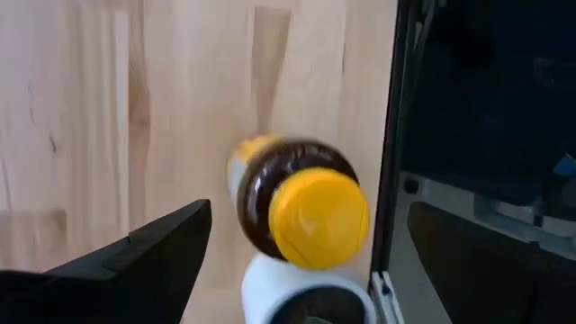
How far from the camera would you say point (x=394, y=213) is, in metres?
0.30 metres

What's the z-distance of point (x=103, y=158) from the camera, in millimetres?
226 millimetres

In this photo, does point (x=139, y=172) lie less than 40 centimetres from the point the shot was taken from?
Yes

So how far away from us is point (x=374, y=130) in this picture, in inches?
11 inches

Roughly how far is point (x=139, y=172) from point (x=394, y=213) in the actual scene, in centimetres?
25 centimetres

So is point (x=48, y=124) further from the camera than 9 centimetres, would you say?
Yes

